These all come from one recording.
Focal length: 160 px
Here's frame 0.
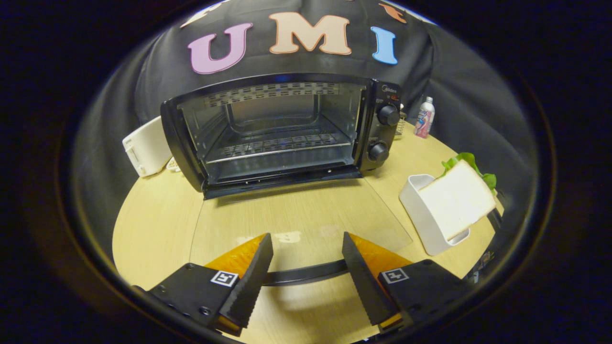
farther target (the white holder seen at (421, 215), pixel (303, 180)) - Pixel (303, 180).
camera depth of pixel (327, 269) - 142mm.
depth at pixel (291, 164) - 249mm.
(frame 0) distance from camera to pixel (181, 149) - 147mm.
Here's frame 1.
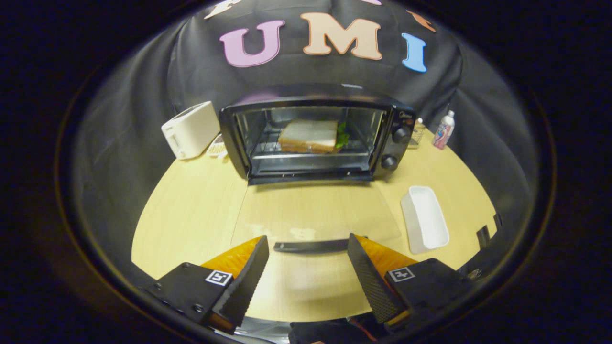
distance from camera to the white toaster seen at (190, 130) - 361mm.
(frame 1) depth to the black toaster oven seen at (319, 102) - 203mm.
